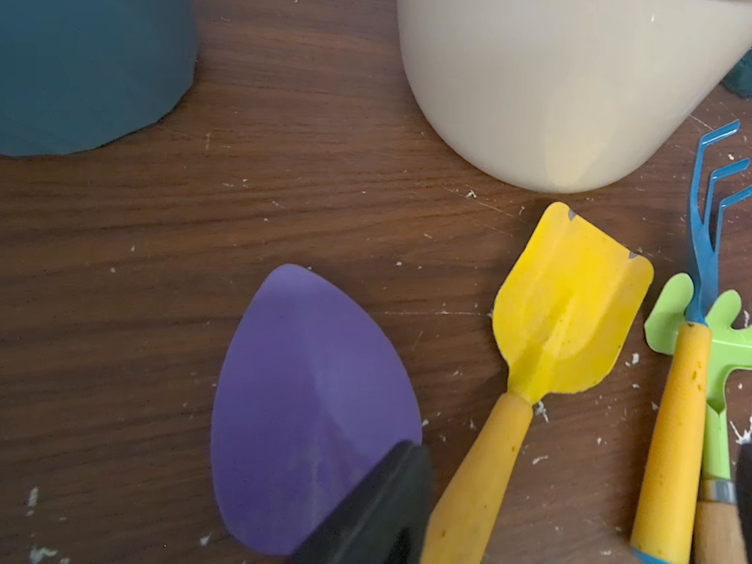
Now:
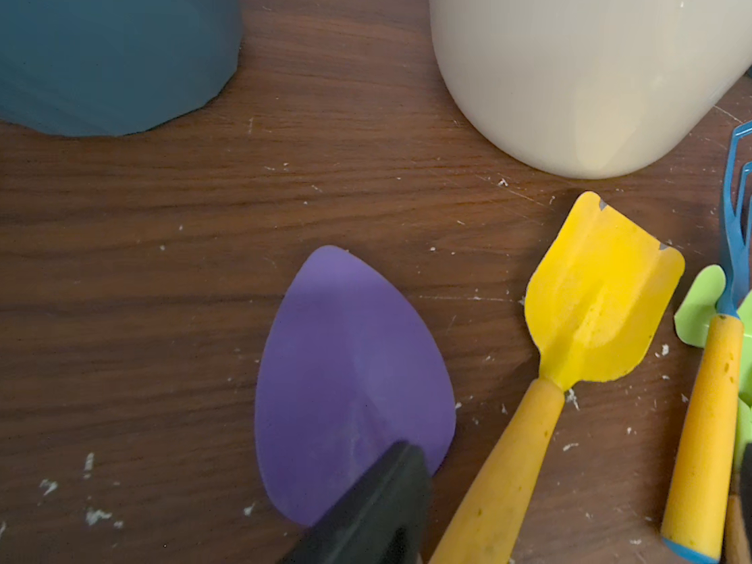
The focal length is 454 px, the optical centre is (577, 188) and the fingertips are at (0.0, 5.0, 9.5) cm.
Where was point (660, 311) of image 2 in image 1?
[630, 320]
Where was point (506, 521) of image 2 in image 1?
[471, 541]
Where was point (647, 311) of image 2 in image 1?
[616, 320]
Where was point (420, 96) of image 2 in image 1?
[387, 108]
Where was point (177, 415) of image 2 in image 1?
[129, 445]
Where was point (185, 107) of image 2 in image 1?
[137, 123]
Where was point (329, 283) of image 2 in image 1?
[289, 302]
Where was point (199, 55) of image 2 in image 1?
[150, 72]
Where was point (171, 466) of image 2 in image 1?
[122, 498]
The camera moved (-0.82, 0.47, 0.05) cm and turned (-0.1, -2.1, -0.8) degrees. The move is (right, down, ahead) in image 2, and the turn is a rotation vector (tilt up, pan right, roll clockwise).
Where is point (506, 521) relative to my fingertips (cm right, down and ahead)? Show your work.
In image 1: (471, 541)
Lens distortion: small
Without the rotation = (471, 541) rotated by (0.1, 2.1, 0.8) degrees = (484, 536)
Shift in x = 484 − 506 = -22 px
Pixels from centre = 484 − 577 = -93 px
Depth = (focal length × move right − pixels from centre × move ahead) / shift = (454 × (-0.82) − (-93) × 0.05) / (-22) = (-372.28 − (-4.65)) / (-22) = -367.63 / (-22) = 16.7 cm
Right of the camera ≈ -2.6 cm
Down from the camera ≈ 11.4 cm
Offset = (right, down, depth) − fingertips = (-2.6, 11.4, 16.7) − (0.0, 5.0, 9.5) = (-2.6, 6.4, 7.2) cm
Between the fingers? no
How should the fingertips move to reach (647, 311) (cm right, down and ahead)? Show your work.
In image 1: (616, 320)
Lens distortion: small
Without the rotation = (616, 320) rotated by (0.1, 2.1, 0.8) degrees = (631, 320)
Shift in x = 631 − 647 = -16 px
Pixels from centre = 631 − 577 = 54 px
Depth = (focal length × move right − pixels from centre × move ahead) / shift = (454 × (-0.82) − 54 × 0.05) / (-16) = (-372.28 − 2.7) / (-16) = -374.98 / (-16) = 23.4 cm
Right of the camera ≈ 3.6 cm
Down from the camera ≈ 5.9 cm
Offset = (right, down, depth) − fingertips = (3.6, 5.9, 23.4) − (0.0, 5.0, 9.5) = (3.6, 0.9, 13.9) cm
Between the fingers? no
